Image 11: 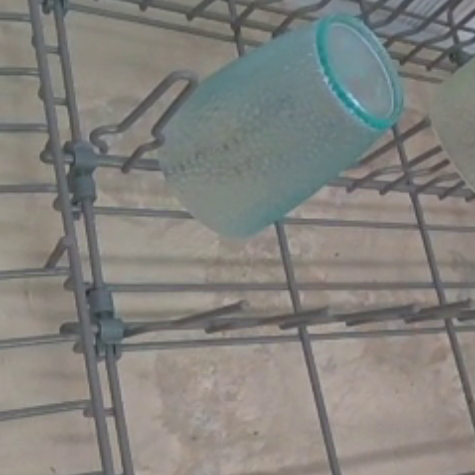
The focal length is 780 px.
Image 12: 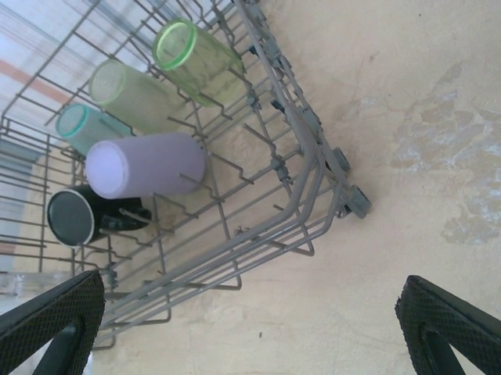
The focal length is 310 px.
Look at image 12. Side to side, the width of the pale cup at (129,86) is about seven centimetres.
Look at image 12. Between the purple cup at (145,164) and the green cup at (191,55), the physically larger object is the purple cup.
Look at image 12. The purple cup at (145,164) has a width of seven centimetres.
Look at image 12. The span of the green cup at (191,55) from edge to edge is seven centimetres.
